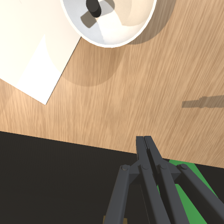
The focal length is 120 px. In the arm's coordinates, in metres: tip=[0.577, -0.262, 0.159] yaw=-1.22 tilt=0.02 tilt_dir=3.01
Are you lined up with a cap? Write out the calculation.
Cap: pixel (94, 8)
Spot straight below the gripper: (134, 107)
Gap right in the picture ≈ -0.054 m
Gap up in the picture ≈ 0.140 m
Picture right, in the arm's axes = (cos(yaw), sin(yaw)) = (cos(-1.22), sin(-1.22)) = (0.344, -0.939)
Picture up, in the arm's axes = (-sin(yaw), cos(yaw)) = (0.939, 0.344)
Move = gap right × picture right + gap up × picture up = -0.054 × (0.344, -0.939) + 0.140 × (0.939, 0.344) = (0.113, 0.099) m
Goal = tip + move = (0.577, -0.262) + (0.113, 0.099) = (0.690, -0.163) m
Distance to move = √(0.113² + 0.099²) = 0.150 m
Lined up (within 0.02 m)? 0.150 ≥ 0.02, so no
